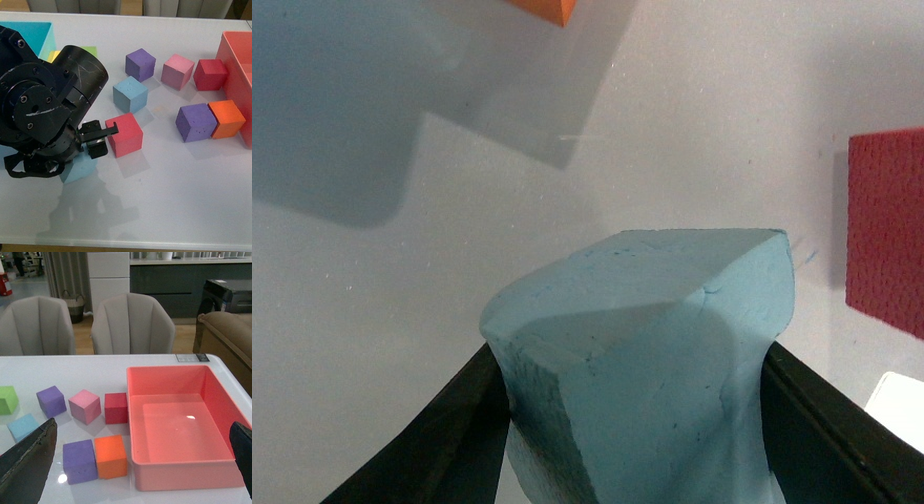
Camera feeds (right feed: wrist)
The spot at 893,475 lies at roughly 5.9 centimeters from the camera.
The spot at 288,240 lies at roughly 13.9 centimeters from the camera.
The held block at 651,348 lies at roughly 7.2 centimeters from the camera.
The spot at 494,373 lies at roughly 8.0 centimeters from the camera.
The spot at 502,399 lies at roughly 8.2 centimeters from the camera.
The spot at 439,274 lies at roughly 14.4 centimeters from the camera.
